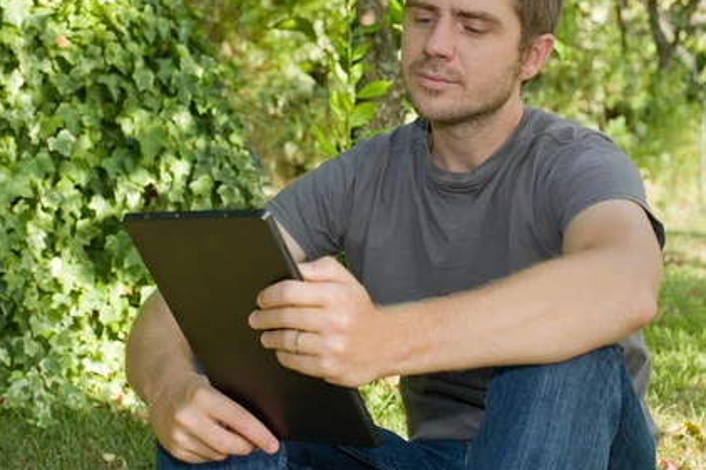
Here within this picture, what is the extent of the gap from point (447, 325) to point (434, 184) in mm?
606

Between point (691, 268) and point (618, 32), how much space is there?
20.6 feet

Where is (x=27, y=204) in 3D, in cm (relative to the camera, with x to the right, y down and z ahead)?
(-106, -10, 392)

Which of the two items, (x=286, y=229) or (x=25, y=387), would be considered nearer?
(x=286, y=229)

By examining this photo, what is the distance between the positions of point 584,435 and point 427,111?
78 centimetres

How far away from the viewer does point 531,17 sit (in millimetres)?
2377

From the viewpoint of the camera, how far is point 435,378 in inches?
89.4

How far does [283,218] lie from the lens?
2436mm

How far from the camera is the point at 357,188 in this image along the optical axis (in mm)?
2434

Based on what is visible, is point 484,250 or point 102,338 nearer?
point 484,250

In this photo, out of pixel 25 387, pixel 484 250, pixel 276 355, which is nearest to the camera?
pixel 276 355

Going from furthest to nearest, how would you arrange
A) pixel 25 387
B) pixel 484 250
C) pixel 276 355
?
pixel 25 387, pixel 484 250, pixel 276 355

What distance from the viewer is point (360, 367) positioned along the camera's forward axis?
5.75ft

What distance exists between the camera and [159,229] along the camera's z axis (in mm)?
1735

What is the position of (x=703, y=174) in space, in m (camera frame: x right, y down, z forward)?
(4.19, -0.72, 14.07)

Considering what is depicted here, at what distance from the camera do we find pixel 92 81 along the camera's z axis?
4.03 metres

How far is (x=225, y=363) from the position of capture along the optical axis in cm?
195

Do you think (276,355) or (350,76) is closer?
(276,355)

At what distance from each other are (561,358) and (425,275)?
57 cm

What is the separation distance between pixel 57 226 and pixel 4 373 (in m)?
0.51

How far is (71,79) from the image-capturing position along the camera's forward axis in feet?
13.1

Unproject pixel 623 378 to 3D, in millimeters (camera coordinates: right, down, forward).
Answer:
(428, 228, 1877)

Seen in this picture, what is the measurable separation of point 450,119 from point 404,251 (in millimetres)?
276
